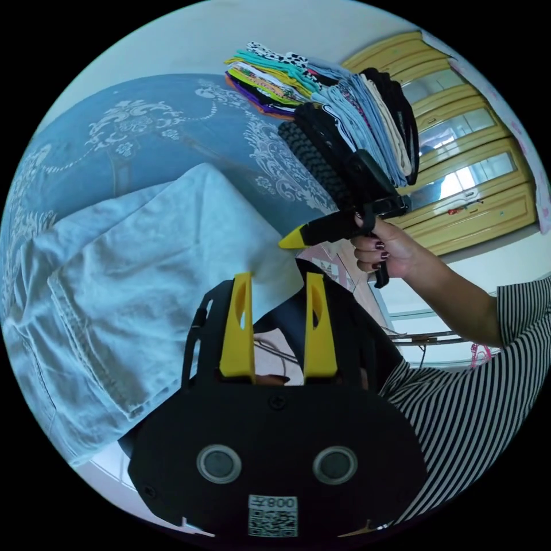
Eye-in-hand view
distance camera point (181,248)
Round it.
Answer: Roughly 0.21 m.
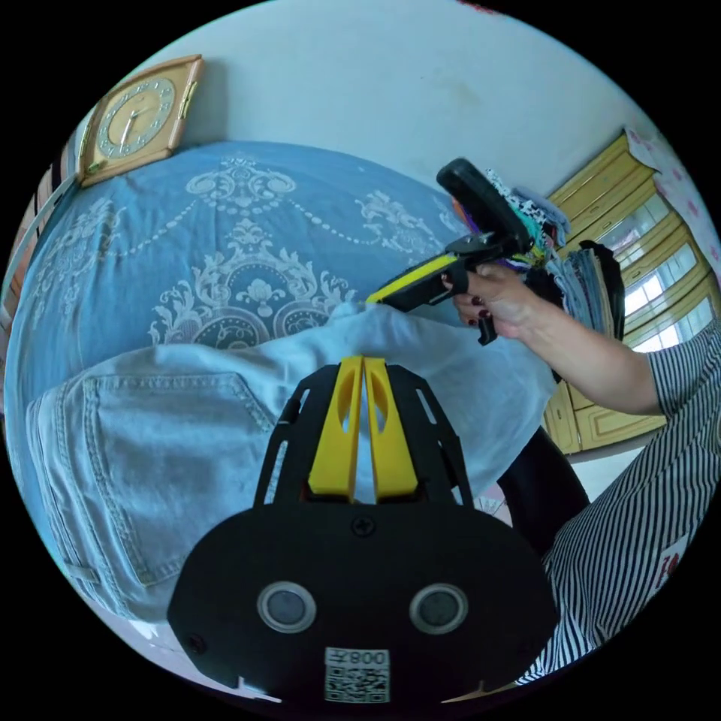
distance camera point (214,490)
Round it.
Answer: Roughly 0.16 m.
